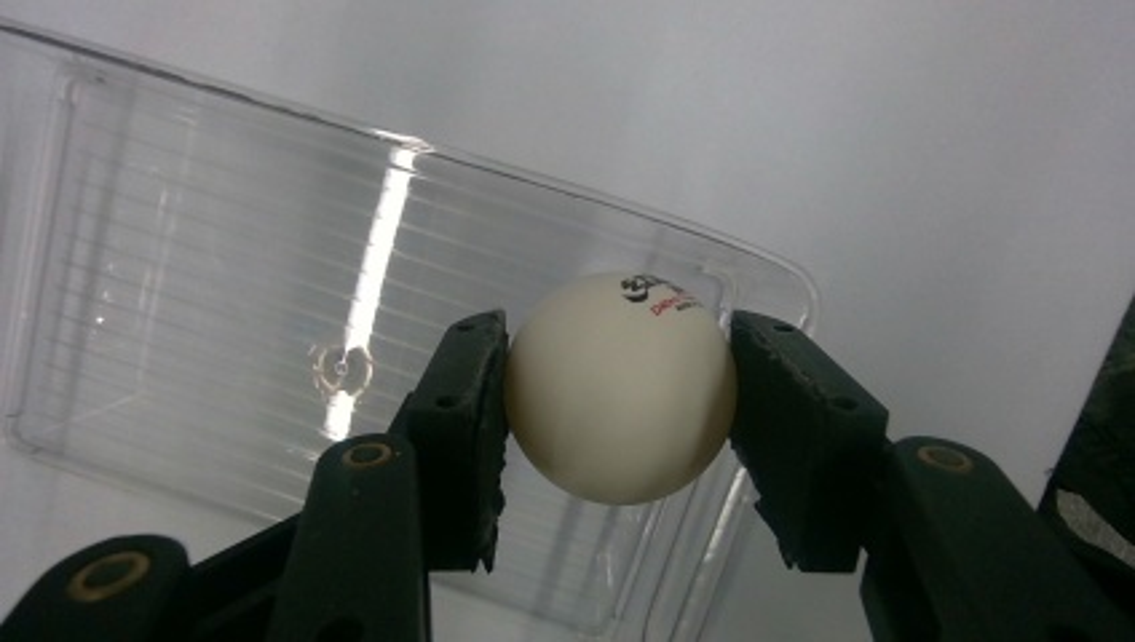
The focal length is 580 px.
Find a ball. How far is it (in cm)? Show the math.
Location: (617, 389)
Endpoints: (507, 387), (734, 387)
Span in pixels = 734 − 507 = 227 px
Physical span ≈ 3.2 cm
Depth = focal length × physical span ÷ span in pixels = 580 × 3.2 ÷ 227 = 8.2 cm
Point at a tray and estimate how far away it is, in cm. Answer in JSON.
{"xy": [202, 268], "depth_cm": 21.8}
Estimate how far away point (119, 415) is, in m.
0.23
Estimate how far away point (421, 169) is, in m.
0.21
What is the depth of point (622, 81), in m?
0.20
